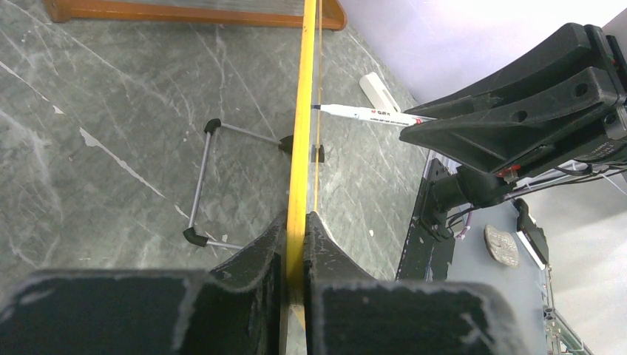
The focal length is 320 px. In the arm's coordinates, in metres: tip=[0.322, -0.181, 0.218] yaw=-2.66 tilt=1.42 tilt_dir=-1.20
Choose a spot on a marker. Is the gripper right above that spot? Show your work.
Marker: at (362, 114)
Where the gripper would land: (172, 282)
Error right in the image ≈ 0.062 m
Error up in the image ≈ 0.101 m
Image right, in the arm's axes = (cos(yaw), sin(yaw)) = (cos(-2.66), sin(-2.66)) = (-0.886, -0.463)
Image up, in the arm's axes = (-sin(yaw), cos(yaw)) = (0.463, -0.886)
Move = error right × image right + error up × image up = 0.062 × (-0.886, -0.463) + 0.101 × (0.463, -0.886) = (-0.008, -0.118) m
New position = tip + move = (0.322, -0.181) + (-0.008, -0.118) = (0.314, -0.299) m
Length of the move = √((-0.008)² + (-0.118)²) = 0.118 m
Lined up (within 0.02 m)? 0.118 ≥ 0.02, so no
